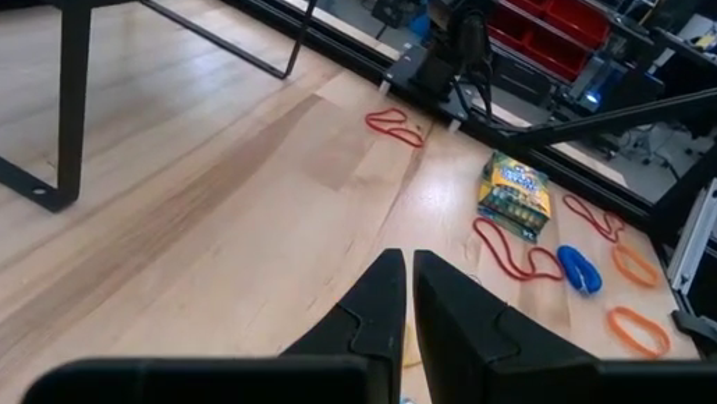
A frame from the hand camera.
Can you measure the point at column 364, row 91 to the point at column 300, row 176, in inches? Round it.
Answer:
roughly 9 inches
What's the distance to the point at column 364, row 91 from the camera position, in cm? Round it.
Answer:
roughly 58 centimetres
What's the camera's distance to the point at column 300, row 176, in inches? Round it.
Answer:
roughly 15 inches
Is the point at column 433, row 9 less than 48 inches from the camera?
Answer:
yes
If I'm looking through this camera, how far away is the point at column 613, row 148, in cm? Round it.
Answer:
roughly 349 centimetres
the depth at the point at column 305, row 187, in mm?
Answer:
roughly 383 millimetres
